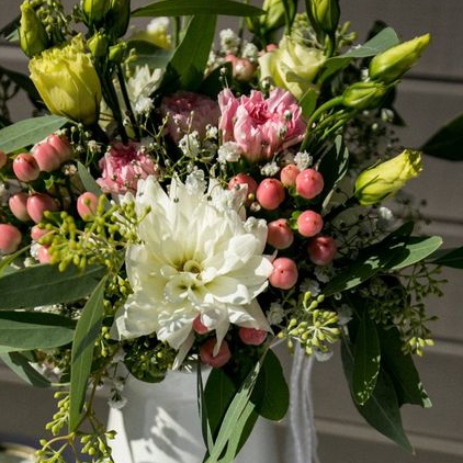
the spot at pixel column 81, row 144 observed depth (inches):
20.2
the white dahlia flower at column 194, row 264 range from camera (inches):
18.6
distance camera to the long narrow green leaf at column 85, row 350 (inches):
18.3
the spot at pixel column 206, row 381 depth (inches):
20.6
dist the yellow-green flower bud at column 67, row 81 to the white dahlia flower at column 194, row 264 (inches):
3.7
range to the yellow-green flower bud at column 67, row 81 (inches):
18.8
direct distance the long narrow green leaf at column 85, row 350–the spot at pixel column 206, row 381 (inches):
3.2
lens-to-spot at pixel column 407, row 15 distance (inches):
26.1
